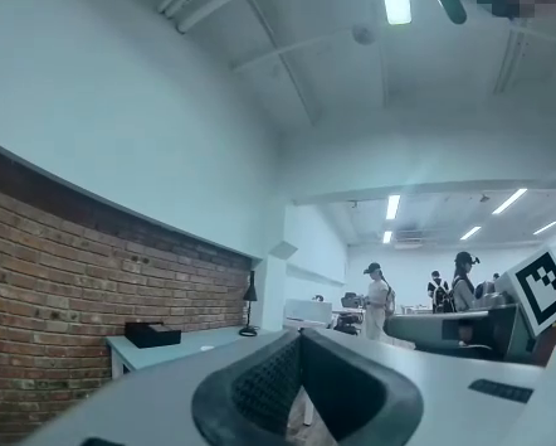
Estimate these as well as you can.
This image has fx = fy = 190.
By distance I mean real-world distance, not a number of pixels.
Say how far the spot at pixel (282, 203) is from the spot at pixel (393, 246). Round it.
4.8 m
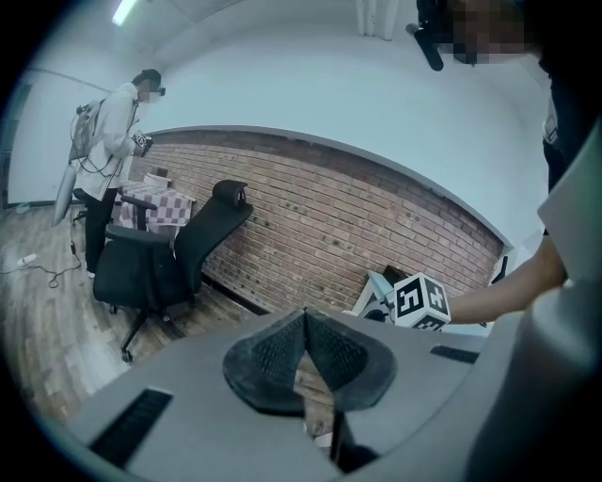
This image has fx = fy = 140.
Say how far the spot at pixel (266, 125) is from the spot at pixel (189, 225). Round it.
0.9 m
